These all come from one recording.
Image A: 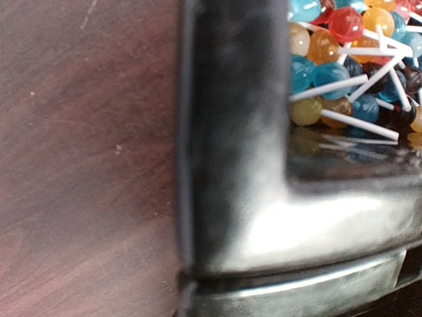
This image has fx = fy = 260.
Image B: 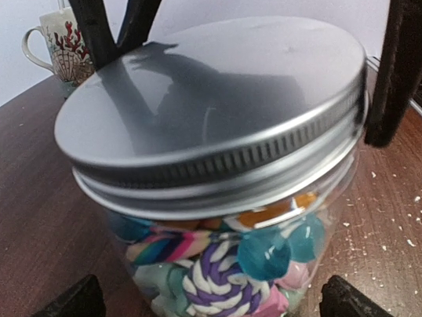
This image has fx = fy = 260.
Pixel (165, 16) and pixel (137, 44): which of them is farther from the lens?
Pixel (165, 16), it's more distant.
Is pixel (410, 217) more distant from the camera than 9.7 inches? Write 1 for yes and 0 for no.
0
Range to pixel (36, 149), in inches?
Approximately 9.7 inches.
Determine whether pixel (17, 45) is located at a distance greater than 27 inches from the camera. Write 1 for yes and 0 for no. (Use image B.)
0
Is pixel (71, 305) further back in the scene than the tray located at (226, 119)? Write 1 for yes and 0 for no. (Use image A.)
1
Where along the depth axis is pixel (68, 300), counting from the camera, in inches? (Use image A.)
5.0 inches from the camera.
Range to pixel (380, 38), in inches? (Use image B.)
Looks like 19.1 inches.
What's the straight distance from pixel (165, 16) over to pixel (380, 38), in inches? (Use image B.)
roughly 20.1 inches
